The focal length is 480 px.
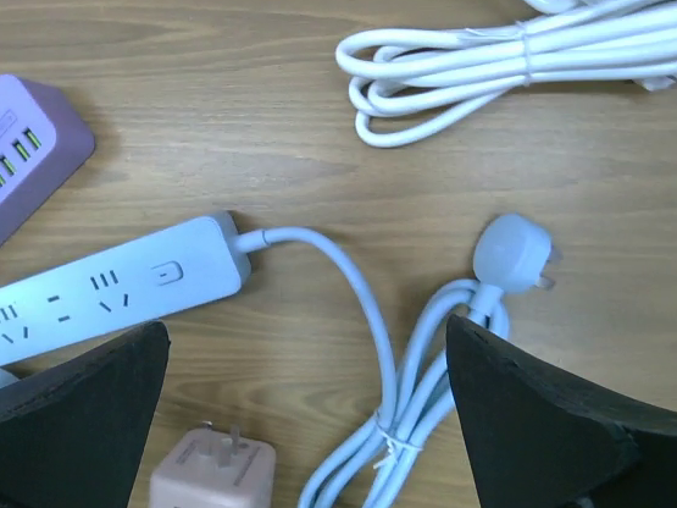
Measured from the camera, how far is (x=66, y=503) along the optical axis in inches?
3.50

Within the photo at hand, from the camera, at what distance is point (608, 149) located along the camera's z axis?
239 millimetres

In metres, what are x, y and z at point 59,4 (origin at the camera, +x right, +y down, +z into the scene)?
(-0.158, -0.141, 0.269)

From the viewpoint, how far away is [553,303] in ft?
0.829

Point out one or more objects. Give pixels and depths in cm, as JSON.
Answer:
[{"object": "pale blue plug", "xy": [512, 247], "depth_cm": 22.6}, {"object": "pale blue power strip", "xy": [100, 287], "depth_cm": 25.7}]

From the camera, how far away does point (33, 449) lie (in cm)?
7.9

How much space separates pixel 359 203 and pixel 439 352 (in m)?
0.092

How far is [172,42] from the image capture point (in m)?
0.263

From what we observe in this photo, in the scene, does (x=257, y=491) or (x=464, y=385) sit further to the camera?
(x=257, y=491)

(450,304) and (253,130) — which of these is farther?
(253,130)

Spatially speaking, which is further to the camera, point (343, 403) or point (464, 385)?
point (343, 403)

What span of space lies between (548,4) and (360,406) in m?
0.219

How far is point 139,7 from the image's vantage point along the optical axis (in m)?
0.263

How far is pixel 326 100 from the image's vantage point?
255 mm

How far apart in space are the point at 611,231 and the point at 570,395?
0.187 m

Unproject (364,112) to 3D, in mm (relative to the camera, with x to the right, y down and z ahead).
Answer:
(13, -71, 246)

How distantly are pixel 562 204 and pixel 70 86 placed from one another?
0.280m

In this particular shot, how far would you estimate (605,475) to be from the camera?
0.214ft
